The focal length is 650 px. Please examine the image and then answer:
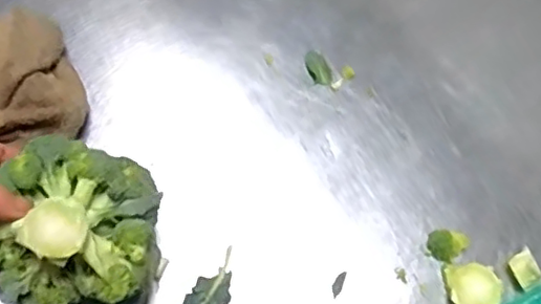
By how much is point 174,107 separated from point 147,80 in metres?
0.035

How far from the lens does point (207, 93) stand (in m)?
0.566

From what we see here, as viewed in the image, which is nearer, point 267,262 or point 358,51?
point 267,262

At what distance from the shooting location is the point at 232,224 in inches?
20.64

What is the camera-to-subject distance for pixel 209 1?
602mm

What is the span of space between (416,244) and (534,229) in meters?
0.099

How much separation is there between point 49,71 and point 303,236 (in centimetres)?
24.4

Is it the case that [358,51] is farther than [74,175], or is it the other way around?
[358,51]

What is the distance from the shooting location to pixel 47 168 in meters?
0.432

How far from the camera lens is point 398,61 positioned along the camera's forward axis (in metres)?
0.595

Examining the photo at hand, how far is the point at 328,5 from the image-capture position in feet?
1.997

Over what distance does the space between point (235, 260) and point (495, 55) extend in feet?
0.973

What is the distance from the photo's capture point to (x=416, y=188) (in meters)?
0.556

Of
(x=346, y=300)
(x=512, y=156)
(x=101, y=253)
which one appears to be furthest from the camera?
(x=512, y=156)

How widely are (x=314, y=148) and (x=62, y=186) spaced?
0.216 meters

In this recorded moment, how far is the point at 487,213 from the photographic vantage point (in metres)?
0.557

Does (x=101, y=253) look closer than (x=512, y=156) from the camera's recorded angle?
Yes

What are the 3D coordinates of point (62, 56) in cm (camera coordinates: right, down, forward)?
(-17.3, -8.0, 53.6)

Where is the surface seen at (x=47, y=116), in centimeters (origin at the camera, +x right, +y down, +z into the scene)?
(-17.2, -2.7, 49.4)

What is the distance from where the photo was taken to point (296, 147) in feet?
1.820

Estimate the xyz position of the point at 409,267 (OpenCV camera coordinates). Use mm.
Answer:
(111, 93, 532)

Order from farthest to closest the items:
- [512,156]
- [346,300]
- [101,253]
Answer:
[512,156], [346,300], [101,253]

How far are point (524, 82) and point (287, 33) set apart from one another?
0.691 feet
